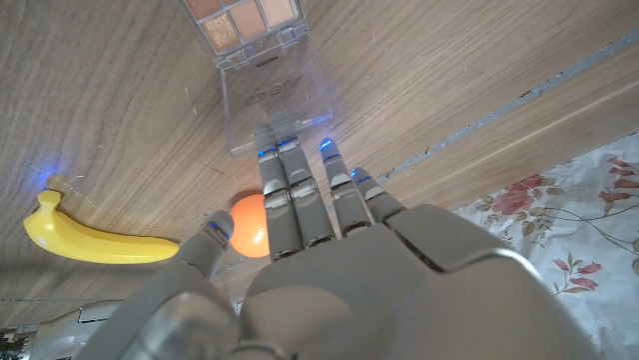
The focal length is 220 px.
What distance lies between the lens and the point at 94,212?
0.269 meters

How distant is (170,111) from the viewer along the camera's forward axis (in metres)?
0.186

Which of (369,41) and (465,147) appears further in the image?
(465,147)

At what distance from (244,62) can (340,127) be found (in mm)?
112

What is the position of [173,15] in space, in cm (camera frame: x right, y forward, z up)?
(-8.7, 13.7, 9.6)

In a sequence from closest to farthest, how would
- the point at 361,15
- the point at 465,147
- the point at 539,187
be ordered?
the point at 361,15, the point at 465,147, the point at 539,187

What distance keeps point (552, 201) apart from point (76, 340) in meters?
0.767

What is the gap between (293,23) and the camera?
0.147 metres

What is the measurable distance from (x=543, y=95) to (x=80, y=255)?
1.903 ft

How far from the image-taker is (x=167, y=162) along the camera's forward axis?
23.0cm

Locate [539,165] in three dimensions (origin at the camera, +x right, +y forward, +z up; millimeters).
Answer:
(405, 402, 33)

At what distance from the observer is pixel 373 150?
27.8 cm

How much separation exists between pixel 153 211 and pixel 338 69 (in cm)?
27.9

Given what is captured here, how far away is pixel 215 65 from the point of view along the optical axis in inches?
6.39

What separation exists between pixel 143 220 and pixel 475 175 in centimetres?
51.9

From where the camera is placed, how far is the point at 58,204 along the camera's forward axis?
0.246 meters

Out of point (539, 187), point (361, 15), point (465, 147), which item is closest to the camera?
point (361, 15)

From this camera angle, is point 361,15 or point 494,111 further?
point 494,111

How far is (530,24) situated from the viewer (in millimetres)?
187

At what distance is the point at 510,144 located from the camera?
328 millimetres

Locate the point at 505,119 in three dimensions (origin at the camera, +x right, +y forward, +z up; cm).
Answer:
(24.0, 28.0, 7.6)

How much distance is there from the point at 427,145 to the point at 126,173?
0.349m

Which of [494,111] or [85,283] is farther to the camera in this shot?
[85,283]
